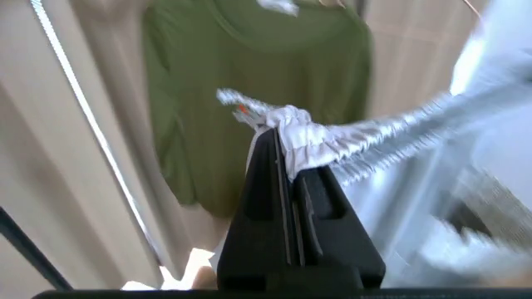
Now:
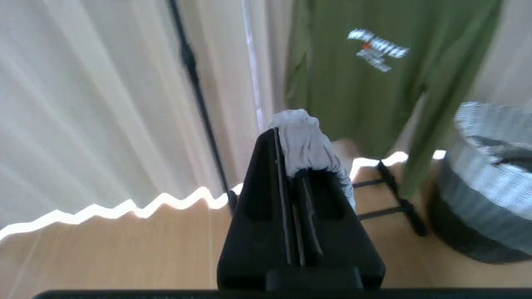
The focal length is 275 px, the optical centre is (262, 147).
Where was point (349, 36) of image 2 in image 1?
[219, 95]
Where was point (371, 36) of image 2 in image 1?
[242, 96]
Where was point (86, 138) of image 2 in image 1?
out of view
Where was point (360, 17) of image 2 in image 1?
[224, 77]
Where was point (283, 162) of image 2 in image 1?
on the gripper
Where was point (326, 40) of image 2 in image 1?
[193, 105]
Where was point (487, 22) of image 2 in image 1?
[360, 75]
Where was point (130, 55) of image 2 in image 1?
out of view
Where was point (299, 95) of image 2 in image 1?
[179, 170]
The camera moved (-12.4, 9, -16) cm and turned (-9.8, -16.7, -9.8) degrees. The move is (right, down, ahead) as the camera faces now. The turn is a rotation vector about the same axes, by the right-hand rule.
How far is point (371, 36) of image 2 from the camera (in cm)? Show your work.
Same point in image 1: (242, 96)
Lens distortion: small
Without the rotation = (242, 96) rotated by (9.8, 16.7, 9.8) degrees = (338, 47)
Parallax in x = 338 - 371 = -33 px
Pixels from centre = 338 - 262 = 76 px
Depth = (focal length * move right - pixels from centre * move ahead) / parallax = (275 * (-12.4) - 76 * (-16)) / (-33) = (-3410 - (-1216)) / (-33) = -2194 / (-33) = 66.5 cm
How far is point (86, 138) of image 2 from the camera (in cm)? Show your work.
Same point in image 1: out of view, so can't triangulate
Estimated depth ≈ 97.1 cm
